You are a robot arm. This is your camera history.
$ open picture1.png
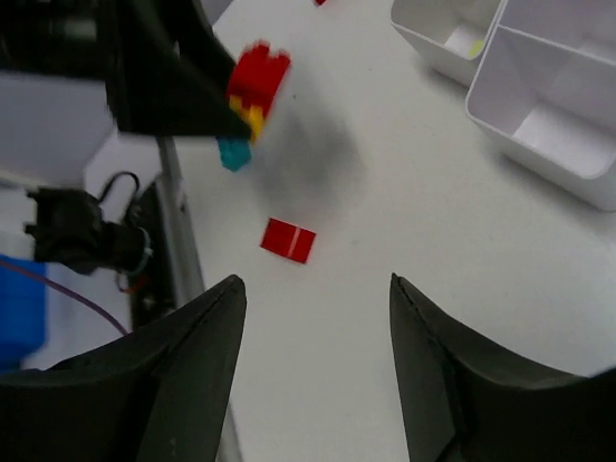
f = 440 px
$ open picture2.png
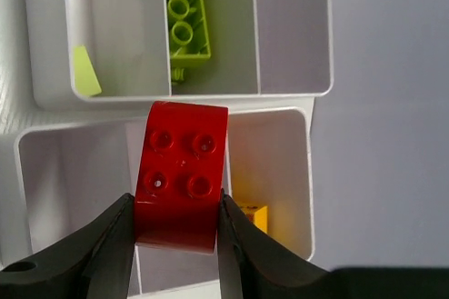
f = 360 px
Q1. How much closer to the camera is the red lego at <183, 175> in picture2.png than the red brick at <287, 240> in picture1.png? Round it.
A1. 29 cm

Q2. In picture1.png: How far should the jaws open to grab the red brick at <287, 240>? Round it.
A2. ~3 cm

